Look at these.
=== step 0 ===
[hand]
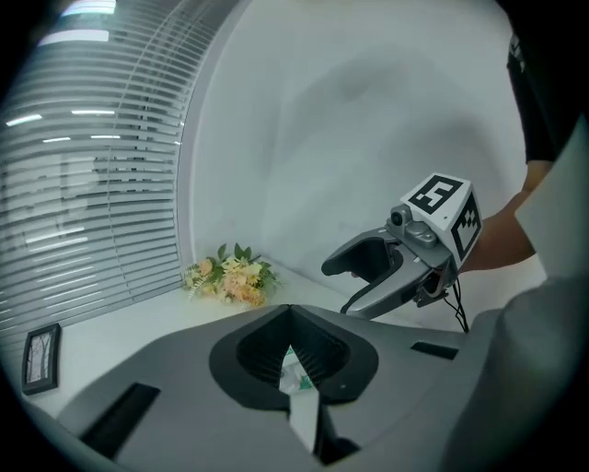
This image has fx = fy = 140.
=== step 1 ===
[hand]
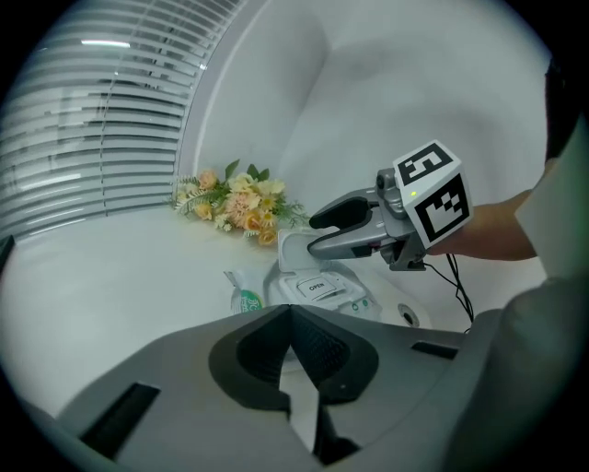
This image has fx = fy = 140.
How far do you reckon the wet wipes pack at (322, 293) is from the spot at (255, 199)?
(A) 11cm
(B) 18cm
B
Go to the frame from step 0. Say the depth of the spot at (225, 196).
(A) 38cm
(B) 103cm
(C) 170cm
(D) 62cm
A
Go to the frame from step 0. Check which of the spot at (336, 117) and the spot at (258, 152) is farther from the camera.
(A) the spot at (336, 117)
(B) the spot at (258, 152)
B
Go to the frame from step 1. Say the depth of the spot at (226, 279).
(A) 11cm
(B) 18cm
B
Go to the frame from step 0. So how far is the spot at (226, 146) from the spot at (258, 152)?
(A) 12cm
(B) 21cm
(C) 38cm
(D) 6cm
A
